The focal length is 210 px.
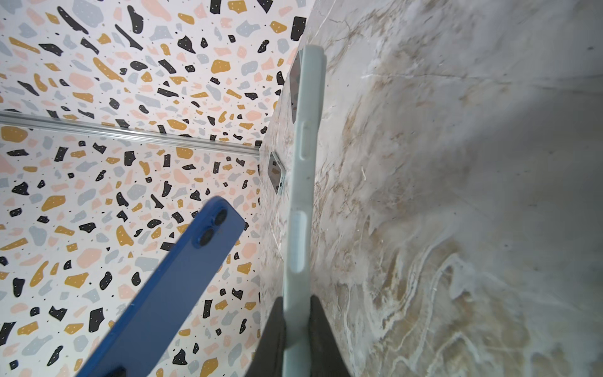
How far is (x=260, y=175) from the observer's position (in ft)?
2.903

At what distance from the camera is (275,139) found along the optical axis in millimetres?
669

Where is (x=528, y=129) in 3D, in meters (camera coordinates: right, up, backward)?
(0.132, 0.030, -0.121)

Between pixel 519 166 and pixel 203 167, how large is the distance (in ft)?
3.042

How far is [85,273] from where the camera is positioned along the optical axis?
66.0 centimetres

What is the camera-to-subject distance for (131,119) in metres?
0.769

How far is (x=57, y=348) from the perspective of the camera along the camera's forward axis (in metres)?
0.584

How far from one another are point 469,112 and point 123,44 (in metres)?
0.747

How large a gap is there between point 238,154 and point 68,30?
1.887 ft

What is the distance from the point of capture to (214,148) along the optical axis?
2.998 feet

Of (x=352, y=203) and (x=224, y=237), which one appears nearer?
(x=224, y=237)

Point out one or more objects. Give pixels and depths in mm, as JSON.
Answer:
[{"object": "phone case", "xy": [301, 195], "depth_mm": 90}]

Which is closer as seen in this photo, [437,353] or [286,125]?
[437,353]

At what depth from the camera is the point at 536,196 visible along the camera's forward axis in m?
0.116

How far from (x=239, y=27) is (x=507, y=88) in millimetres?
569

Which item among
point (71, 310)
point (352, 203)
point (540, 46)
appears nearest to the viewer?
point (540, 46)

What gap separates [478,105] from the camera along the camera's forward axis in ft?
0.475

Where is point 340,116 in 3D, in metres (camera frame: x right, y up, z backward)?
(0.065, 0.097, -0.313)
